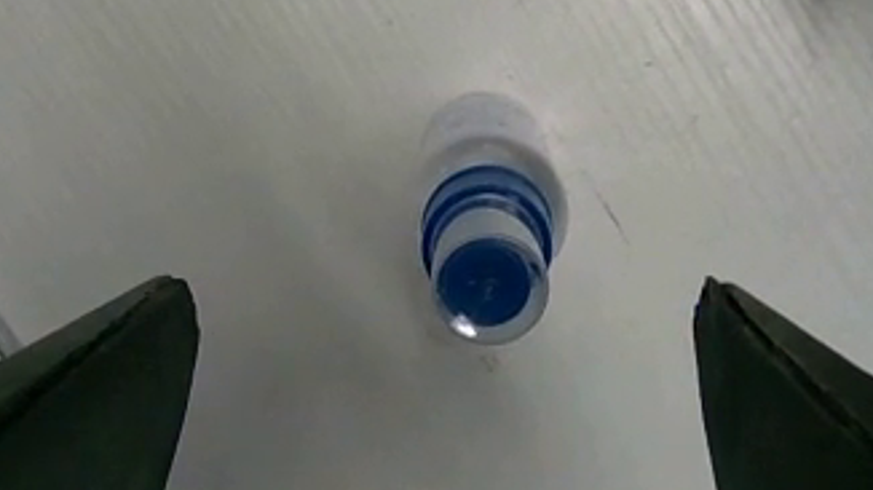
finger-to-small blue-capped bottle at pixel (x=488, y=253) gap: 1 centimetre.
